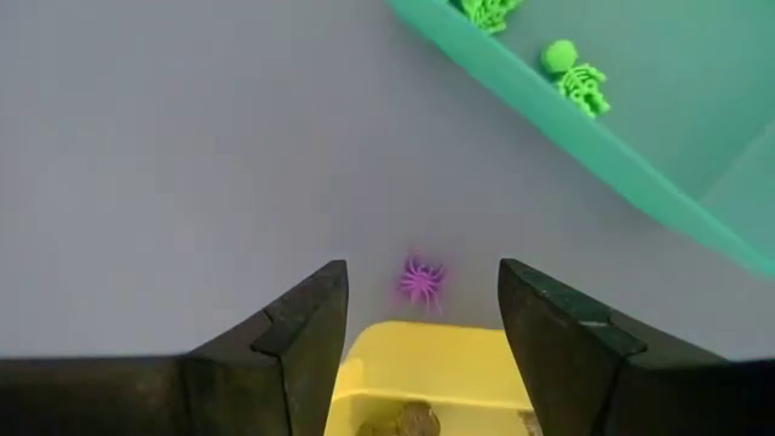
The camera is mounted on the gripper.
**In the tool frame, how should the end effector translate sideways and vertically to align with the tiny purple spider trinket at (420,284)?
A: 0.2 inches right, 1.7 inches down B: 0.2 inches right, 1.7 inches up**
A

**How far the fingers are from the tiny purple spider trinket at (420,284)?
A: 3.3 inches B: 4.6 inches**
A

